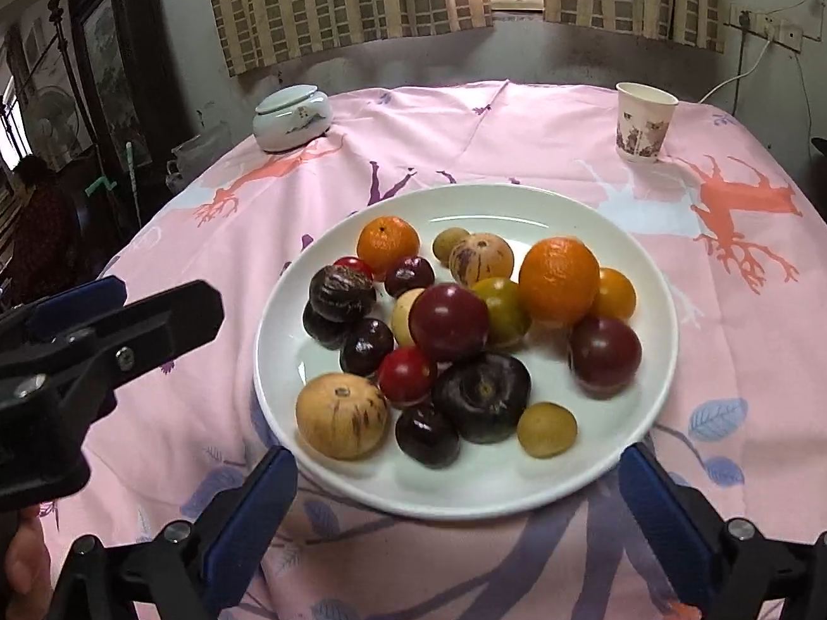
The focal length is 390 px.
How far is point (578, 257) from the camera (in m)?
0.179
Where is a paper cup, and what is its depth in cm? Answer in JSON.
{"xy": [646, 109], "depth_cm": 32.1}
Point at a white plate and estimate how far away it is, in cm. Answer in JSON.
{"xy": [491, 479], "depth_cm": 17.5}
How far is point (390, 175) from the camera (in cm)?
38.7
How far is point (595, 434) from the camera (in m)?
0.180
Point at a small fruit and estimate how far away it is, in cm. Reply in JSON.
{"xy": [340, 411], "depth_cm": 16.8}
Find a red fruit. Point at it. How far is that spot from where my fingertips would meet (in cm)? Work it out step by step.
Where the fingertips would meet: at (463, 445), depth ≈ 12.9 cm
Red fruit: at (407, 374), depth ≈ 19.2 cm
Ahead = object depth − fingertip depth = 19.2 − 12.9 = 6.3 cm
Right of the fingertips ≈ -2.7 cm
Down from the fingertips ≈ -1.9 cm
Distance = √(ahead² + right² + down²) = √(6.3² + (-2.7)² + (-1.9)²) = 7.1 cm
